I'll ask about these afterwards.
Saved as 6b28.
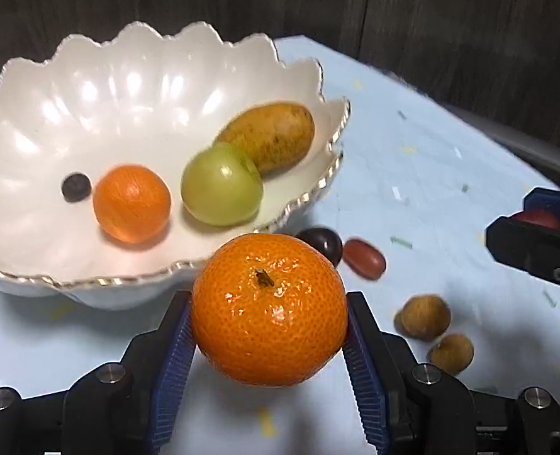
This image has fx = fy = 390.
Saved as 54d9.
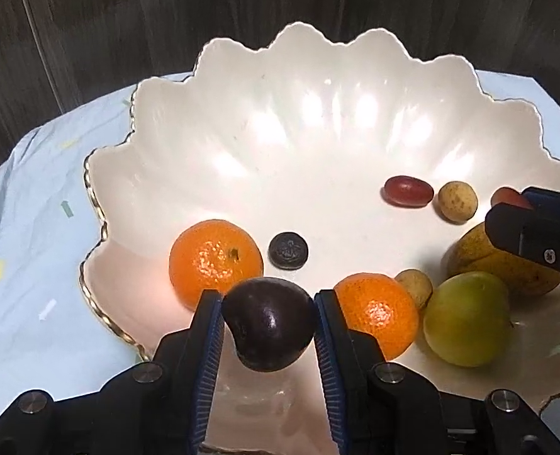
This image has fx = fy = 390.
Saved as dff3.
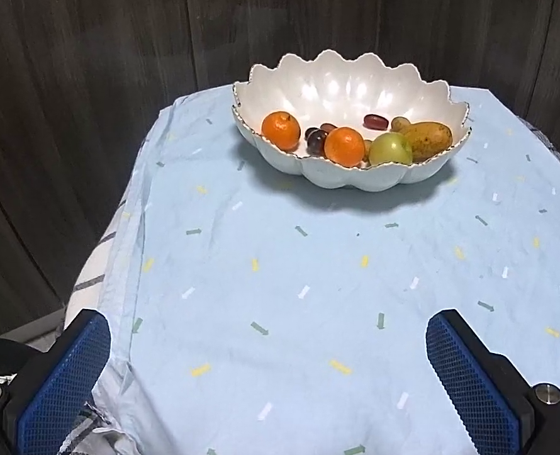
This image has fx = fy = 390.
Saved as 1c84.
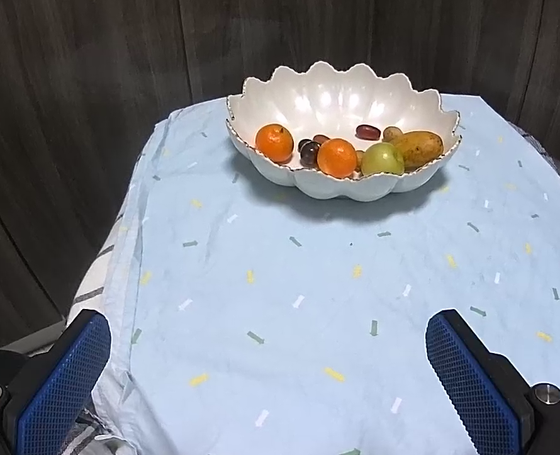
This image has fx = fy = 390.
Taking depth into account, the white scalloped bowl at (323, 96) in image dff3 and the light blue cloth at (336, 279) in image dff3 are two hundred ninety-seven millimetres apart.
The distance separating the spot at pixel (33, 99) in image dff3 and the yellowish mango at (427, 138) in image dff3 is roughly five hundred thirty-six millimetres.
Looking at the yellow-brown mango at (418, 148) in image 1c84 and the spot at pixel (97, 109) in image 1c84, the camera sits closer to the yellow-brown mango at (418, 148) in image 1c84.
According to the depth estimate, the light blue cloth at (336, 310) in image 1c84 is three hundred nine millimetres from the camera.
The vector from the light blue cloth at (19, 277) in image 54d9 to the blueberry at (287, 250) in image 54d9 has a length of one hundred sixty-two millimetres.
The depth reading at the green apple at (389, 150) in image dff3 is three hundred seventy-eight millimetres.
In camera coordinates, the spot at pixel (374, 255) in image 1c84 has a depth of three hundred fifty-two millimetres.
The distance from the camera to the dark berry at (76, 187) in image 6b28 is two hundred twenty-eight millimetres.
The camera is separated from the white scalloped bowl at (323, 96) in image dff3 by five hundred fourteen millimetres.
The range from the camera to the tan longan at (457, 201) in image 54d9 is two hundred eighteen millimetres.
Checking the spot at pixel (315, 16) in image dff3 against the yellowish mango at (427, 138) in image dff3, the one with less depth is the yellowish mango at (427, 138) in image dff3.
